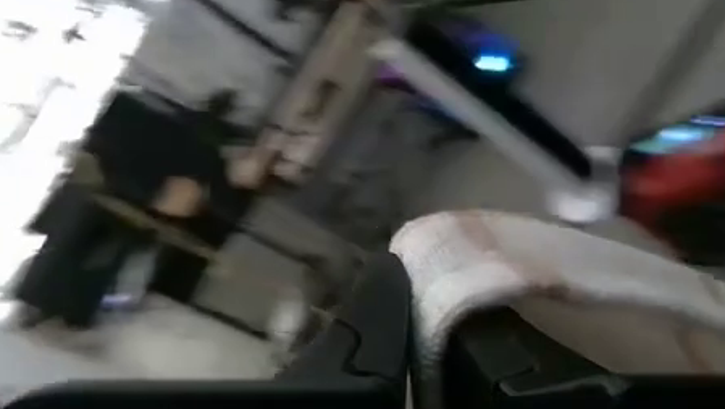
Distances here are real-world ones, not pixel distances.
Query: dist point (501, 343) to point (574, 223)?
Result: 193.8 cm.
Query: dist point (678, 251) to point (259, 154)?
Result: 196.8 cm.
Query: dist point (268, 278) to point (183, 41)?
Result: 153.0 cm.
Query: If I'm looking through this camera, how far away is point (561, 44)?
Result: 246.7 cm.
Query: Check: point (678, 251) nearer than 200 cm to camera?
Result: Yes.
